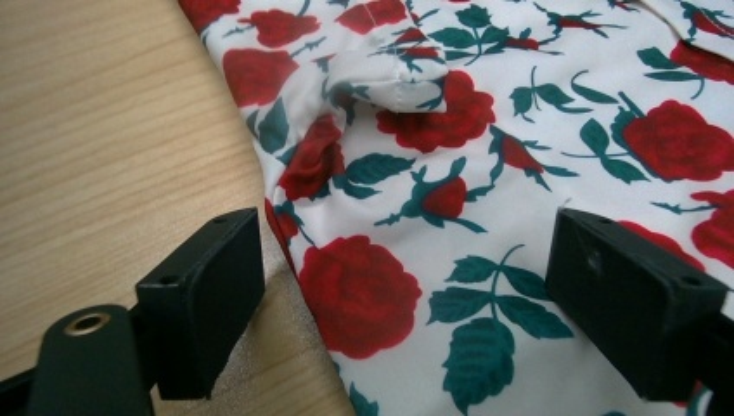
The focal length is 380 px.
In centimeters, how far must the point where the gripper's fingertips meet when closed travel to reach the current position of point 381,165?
2.3

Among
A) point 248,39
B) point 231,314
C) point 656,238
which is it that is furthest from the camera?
point 248,39

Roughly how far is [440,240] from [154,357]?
0.215ft

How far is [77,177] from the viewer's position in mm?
124

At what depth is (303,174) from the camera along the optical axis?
4.00 inches

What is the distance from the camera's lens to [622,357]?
0.230ft

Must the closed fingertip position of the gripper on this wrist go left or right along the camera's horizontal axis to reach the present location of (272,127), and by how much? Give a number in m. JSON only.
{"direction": "left", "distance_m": 0.040}

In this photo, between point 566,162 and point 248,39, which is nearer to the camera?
point 566,162

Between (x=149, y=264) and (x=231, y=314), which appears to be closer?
(x=231, y=314)

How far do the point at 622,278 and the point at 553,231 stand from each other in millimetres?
21

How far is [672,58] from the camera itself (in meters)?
0.15

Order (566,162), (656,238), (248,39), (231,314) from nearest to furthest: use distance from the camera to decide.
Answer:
(231,314) → (656,238) → (566,162) → (248,39)

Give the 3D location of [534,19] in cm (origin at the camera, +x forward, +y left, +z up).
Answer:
(15.8, -7.0, 8.0)

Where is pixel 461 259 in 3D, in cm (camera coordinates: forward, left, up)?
(9.3, -2.3, -1.2)

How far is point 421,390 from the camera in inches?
3.10

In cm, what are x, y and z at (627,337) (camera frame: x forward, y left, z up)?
(6.9, -4.8, -2.4)

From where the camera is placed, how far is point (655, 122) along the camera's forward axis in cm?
13.0

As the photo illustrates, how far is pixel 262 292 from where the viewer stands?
0.328 ft

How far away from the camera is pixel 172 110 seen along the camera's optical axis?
137mm

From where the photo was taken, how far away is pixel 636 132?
0.422ft

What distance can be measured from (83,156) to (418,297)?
12.2 centimetres

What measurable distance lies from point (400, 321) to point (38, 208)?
0.393ft

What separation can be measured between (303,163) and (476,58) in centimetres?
8.5

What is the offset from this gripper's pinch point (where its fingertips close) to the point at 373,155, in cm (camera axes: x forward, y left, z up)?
(0.9, 0.8, 2.5)

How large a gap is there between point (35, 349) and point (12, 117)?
90 mm

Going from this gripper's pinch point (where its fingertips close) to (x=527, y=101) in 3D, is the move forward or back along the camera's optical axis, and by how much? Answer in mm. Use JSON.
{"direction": "forward", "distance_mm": 23}

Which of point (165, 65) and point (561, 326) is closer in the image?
point (561, 326)
